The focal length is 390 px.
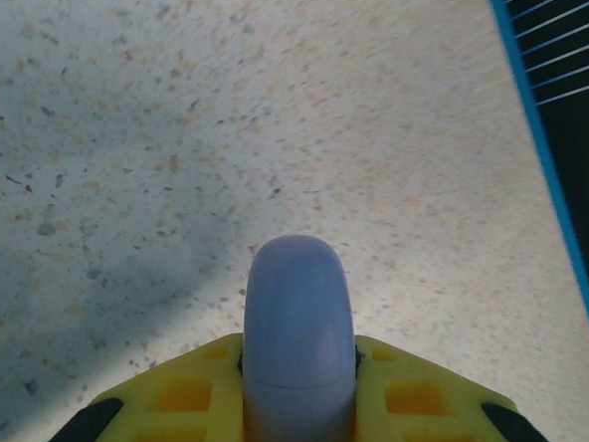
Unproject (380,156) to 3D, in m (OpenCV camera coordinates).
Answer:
(0.046, -0.034, 0.207)

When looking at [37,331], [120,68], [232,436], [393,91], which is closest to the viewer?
[232,436]

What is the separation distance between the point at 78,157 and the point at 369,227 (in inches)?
5.15

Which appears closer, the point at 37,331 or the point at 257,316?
the point at 257,316

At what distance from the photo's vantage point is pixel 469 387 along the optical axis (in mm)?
66

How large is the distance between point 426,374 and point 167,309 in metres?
0.084

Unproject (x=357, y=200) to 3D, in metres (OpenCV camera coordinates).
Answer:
(0.031, -0.010, 0.190)

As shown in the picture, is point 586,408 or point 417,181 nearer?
point 417,181

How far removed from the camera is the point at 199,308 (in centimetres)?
13.1

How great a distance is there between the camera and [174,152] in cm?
13.3

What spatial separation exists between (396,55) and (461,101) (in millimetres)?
77

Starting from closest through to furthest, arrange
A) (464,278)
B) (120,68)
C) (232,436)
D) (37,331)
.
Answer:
(232,436) → (37,331) → (120,68) → (464,278)

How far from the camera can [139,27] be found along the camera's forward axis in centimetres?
13.1

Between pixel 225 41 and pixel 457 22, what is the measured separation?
0.225m

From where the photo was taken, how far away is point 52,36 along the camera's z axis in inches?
4.45

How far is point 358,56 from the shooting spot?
20.8 cm

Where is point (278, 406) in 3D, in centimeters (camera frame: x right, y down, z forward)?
(-0.3, 3.0, 6.4)

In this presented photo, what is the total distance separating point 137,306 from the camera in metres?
0.119

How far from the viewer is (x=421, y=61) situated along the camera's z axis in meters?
0.250

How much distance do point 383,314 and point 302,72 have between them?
122mm

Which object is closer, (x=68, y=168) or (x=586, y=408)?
(x=68, y=168)

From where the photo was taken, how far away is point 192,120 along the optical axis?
0.456ft

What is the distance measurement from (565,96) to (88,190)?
451 millimetres
